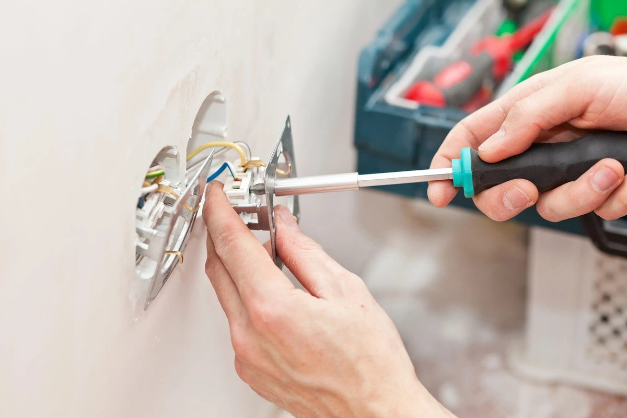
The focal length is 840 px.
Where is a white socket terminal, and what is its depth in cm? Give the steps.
Position in the image: (243, 190)
Edge pixels: (240, 160), (248, 226)
Apparent size = sqrt((248 - 240)^2 + (226 - 160)^2) = 66 px
Physical size ≈ 3.1 cm
Distance from the camera = focal length * physical size / apparent size = 840 * 3.1 / 66 = 39.5 cm
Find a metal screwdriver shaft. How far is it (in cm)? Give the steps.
Position in the image: (350, 182)
Edge pixels: (251, 189), (452, 172)
Apparent size = sqrt((452 - 251)^2 + (189 - 172)^2) = 202 px
Physical size ≈ 9.4 cm
Distance from the camera = focal length * physical size / apparent size = 840 * 9.4 / 202 = 39.1 cm
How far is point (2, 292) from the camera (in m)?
0.300
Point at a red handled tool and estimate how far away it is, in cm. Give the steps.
Position in the image: (475, 70)
Edge pixels: (421, 104), (552, 11)
Apparent size = sqrt((552 - 421)^2 + (104 - 11)^2) = 161 px
Physical size ≈ 11.9 cm
Distance from the camera = focal length * physical size / apparent size = 840 * 11.9 / 161 = 62.1 cm
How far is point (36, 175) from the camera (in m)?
0.303
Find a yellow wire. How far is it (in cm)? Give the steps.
Position in the image: (219, 144)
Edge pixels: (188, 153), (243, 151)
Apparent size = sqrt((243 - 188)^2 + (153 - 151)^2) = 55 px
Physical size ≈ 2.7 cm
Distance from the camera = focal length * physical size / apparent size = 840 * 2.7 / 55 = 41.2 cm
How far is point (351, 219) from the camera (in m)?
0.752
